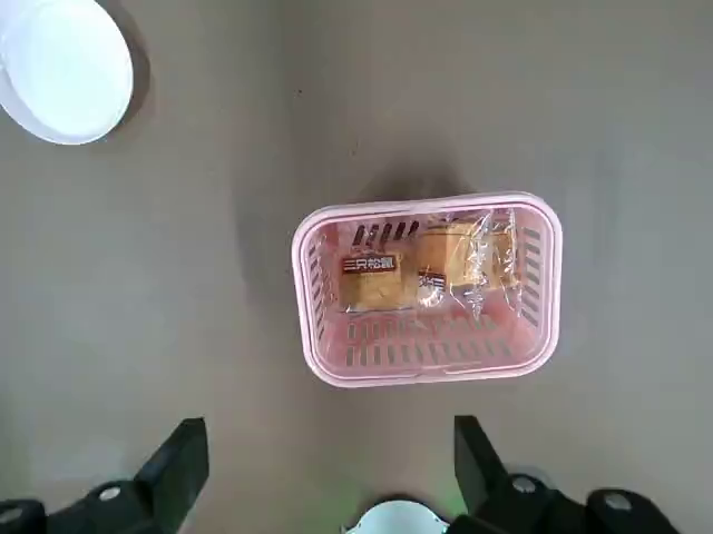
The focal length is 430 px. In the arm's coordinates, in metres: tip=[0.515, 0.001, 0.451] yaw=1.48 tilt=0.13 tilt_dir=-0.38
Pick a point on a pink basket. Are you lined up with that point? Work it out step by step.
Pink basket: pixel (374, 347)
Spot straight below the gripper: (364, 231)
Error right in the image: about 0.014 m
Error up in the image: about -0.130 m
Image right, in the arm's axes = (cos(yaw), sin(yaw)) = (cos(1.48), sin(1.48)) = (0.091, 0.996)
Image up, in the arm's axes = (-sin(yaw), cos(yaw)) = (-0.996, 0.091)
Move = error right * image right + error up * image up = 0.014 * (0.091, 0.996) + (-0.130) * (-0.996, 0.091) = (0.131, 0.002) m
Target = tip + move = (0.515, 0.001) + (0.131, 0.002) = (0.646, 0.003) m
Distance to move = sqrt(0.131^2 + 0.002^2) = 0.131 m
Lined up (within 0.02 m)? 0.131 >= 0.02, so no
